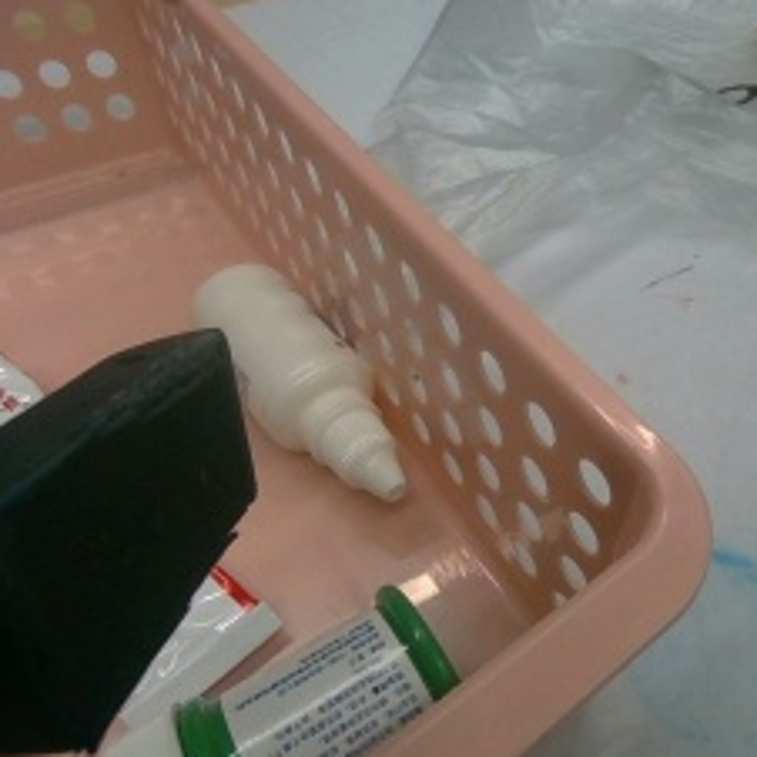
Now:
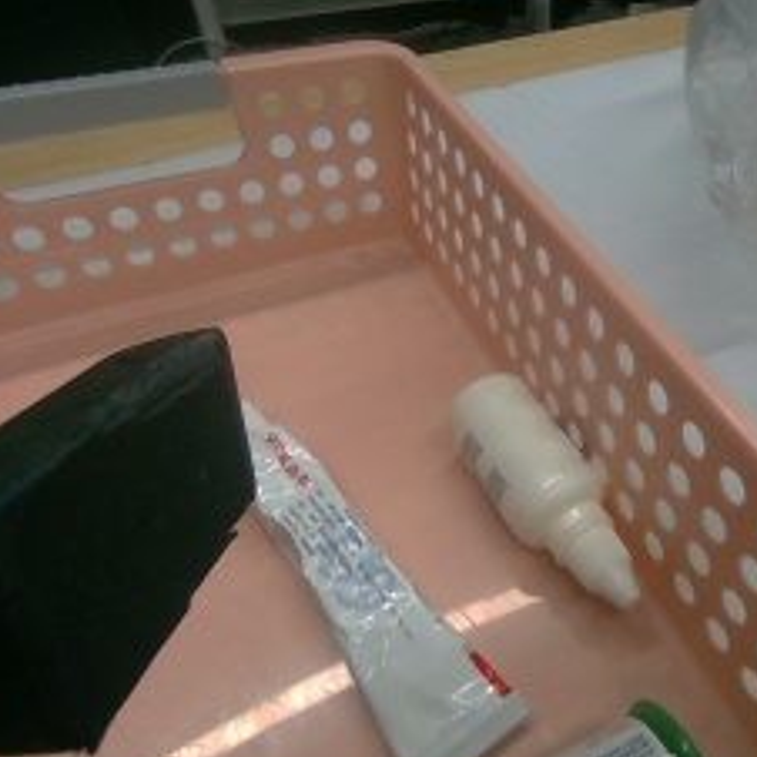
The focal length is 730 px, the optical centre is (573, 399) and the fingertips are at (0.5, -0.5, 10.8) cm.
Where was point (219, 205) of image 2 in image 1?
out of view
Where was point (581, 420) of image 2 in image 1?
[338, 304]
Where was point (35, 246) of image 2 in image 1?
out of view
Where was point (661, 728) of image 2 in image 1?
[393, 615]
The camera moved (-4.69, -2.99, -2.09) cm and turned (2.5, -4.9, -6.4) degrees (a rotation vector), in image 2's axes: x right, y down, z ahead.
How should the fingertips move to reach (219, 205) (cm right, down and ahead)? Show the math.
Match in image 1: out of view, so can't triangulate
Estimated depth ≈ 27.4 cm
Right of the camera = (x - centre x) · depth / focal length = (219 - 573) · 27.4 / 730 = -13.3 cm
Down from the camera = (y - centre y) · depth / focal length = (205 - 399) · 27.4 / 730 = -7.3 cm
Offset = (right, down, depth) - fingertips = (-13.3, -7.3, 27.4) - (0.5, -0.5, 10.8) = (-13.8, -6.8, 16.6) cm
Would closing now pinch that exact spot? no
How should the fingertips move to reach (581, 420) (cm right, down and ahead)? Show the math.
Match in image 1: (338, 304)
Lens distortion: small
With the camera's turn undone = (338, 304) rotated by (-2.5, 4.9, 6.4) degrees = (416, 317)
Disparity in x = 416 - 581 = -165 px
Pixels from centre = 416 - 573 = -157 px
Depth = (focal length · move right - pixels from centre · move ahead) / disparity = (730 · (-4.69) - (-157) · (-2.09)) / (-165) = (-3423.7 - 328.13) / (-165) = -3751.83 / (-165) = 22.7 cm
Right of the camera = (x - centre x) · depth / focal length = (581 - 573) · 22.7 / 730 = 0.2 cm
Down from the camera = (y - centre y) · depth / focal length = (420 - 399) · 22.7 / 730 = 0.7 cm
Offset = (right, down, depth) - fingertips = (0.2, 0.7, 22.7) - (0.5, -0.5, 10.8) = (-0.3, 1.2, 11.9) cm
Would closing now pinch that exact spot? no
